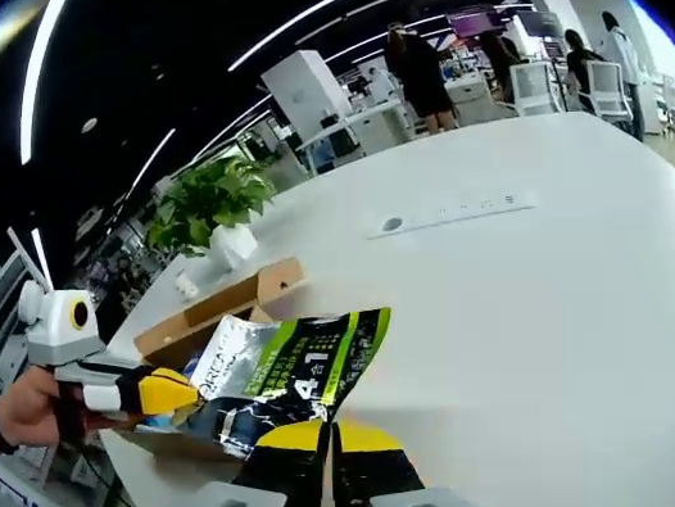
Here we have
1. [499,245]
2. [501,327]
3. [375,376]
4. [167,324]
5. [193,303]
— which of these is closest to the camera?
[501,327]

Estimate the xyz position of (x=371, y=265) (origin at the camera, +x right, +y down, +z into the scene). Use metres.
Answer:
(0.052, 0.017, 0.414)

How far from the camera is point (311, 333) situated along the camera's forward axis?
173 mm

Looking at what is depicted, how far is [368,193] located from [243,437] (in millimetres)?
616

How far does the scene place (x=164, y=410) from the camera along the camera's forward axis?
0.146 meters

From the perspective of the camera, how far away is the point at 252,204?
707 millimetres

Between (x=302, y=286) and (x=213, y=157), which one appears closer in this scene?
(x=302, y=286)

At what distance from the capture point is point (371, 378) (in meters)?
0.251

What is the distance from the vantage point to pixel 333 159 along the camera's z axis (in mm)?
4542

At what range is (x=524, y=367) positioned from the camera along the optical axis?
0.177 meters

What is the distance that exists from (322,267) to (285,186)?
5.250m

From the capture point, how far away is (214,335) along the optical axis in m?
0.207

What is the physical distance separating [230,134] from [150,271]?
355.3 cm

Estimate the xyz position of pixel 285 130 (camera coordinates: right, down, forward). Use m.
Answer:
(-1.105, -2.765, 5.509)

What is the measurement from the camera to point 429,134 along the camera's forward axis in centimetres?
250.9

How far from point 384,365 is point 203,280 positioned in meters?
0.743

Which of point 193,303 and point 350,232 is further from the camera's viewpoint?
point 193,303

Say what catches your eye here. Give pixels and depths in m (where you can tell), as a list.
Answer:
- round socket plate (393, 225): 0.481 m
- box (226, 303)
- white table (521, 321): 0.213 m
- potted plant (205, 202): 0.620 m
- pouch (289, 361): 0.162 m
